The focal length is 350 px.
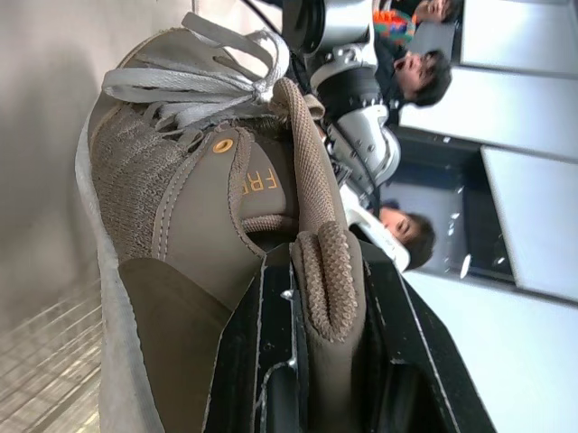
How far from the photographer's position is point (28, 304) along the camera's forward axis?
246 mm

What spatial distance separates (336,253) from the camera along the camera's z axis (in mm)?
72

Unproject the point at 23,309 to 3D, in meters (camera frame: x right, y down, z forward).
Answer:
(-0.183, 0.062, 0.243)

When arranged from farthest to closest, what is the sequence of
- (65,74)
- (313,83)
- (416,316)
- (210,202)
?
(313,83), (65,74), (210,202), (416,316)

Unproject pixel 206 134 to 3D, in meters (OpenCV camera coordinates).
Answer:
(-0.032, -0.033, 0.138)

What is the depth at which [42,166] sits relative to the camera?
23.6cm

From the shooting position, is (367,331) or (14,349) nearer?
(367,331)

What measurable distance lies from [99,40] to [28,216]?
0.448 feet

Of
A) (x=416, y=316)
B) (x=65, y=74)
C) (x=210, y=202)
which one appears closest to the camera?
(x=416, y=316)

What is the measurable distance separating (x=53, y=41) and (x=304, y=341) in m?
0.262

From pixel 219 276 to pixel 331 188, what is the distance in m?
0.041

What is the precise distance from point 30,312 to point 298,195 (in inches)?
9.68

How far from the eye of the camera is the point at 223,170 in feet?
0.392

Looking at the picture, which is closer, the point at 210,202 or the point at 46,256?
the point at 210,202

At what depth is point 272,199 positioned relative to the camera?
11.1 centimetres

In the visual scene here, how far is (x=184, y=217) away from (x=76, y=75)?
0.206 metres

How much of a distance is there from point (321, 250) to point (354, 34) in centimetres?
28.3

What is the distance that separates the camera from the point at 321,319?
0.063m

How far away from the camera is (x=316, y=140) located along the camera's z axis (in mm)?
111

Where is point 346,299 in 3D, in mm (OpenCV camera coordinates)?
(11, 15, 65)

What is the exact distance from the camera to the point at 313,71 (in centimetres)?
32.2

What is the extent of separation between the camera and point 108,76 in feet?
0.469

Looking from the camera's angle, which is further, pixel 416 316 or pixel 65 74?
pixel 65 74
